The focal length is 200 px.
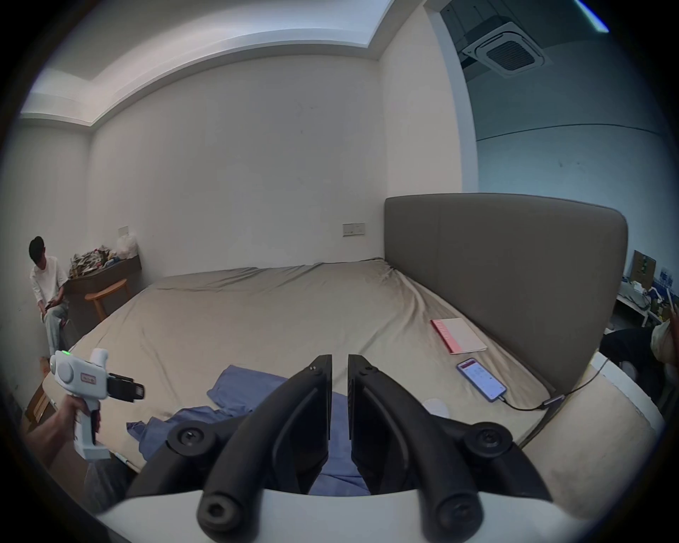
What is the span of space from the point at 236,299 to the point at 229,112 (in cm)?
141.7

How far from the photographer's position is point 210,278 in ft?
4.165

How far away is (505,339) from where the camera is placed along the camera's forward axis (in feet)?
1.616

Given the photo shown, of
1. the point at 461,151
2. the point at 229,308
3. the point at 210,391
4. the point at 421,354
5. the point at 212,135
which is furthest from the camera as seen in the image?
the point at 212,135

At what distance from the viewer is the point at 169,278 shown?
4.258 feet

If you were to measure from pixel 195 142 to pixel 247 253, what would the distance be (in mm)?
1028

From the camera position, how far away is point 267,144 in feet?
4.003

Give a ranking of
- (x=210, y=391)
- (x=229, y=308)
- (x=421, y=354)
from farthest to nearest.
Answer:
1. (x=229, y=308)
2. (x=421, y=354)
3. (x=210, y=391)

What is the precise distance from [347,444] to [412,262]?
1.005m

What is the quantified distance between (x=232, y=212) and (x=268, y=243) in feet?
1.194

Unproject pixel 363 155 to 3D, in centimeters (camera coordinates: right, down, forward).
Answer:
(17.7, -88.7, 136.1)

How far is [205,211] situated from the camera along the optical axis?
1.282 meters

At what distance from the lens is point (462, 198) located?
25.92 inches

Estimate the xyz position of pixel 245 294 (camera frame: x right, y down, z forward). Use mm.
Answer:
(-519, 121, 1030)

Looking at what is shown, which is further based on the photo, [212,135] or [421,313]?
[212,135]

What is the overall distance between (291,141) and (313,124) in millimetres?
210

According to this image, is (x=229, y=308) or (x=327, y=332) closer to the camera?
(x=327, y=332)

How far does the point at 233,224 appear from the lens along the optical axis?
4.449 feet

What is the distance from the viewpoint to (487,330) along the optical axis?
0.580m

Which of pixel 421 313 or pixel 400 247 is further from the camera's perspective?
pixel 400 247

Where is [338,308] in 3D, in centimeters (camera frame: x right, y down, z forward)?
(-0.5, 15.7, 87.4)

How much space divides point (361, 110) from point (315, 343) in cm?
164.3

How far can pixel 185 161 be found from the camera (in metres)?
1.120
